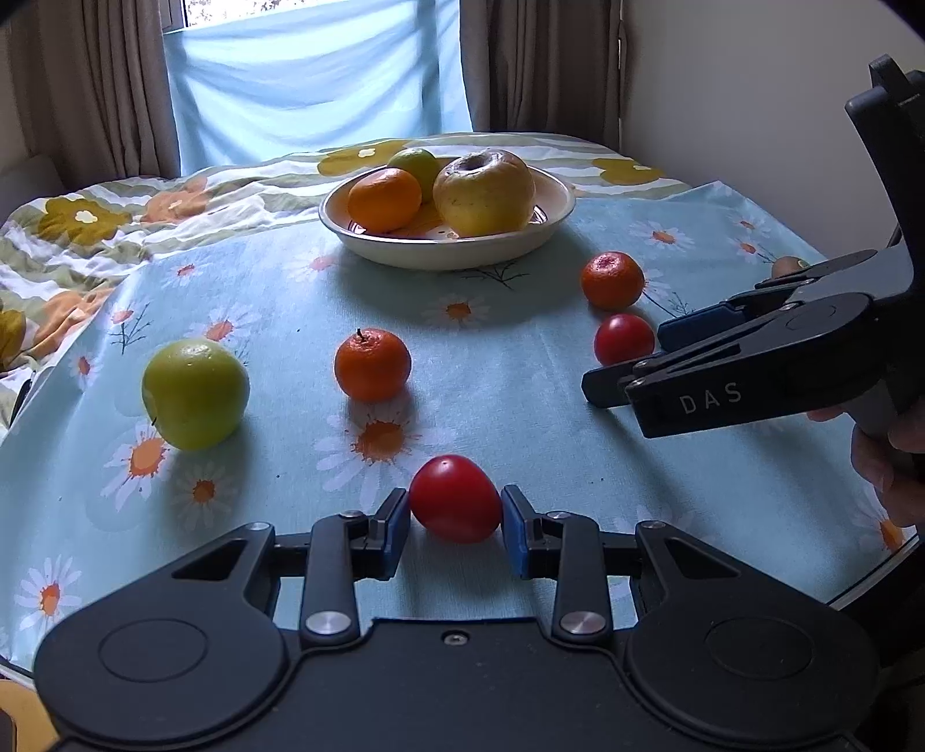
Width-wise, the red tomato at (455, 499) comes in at 34 mm.
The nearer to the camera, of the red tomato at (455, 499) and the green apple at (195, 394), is the red tomato.
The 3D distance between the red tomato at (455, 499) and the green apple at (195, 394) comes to 125 mm.
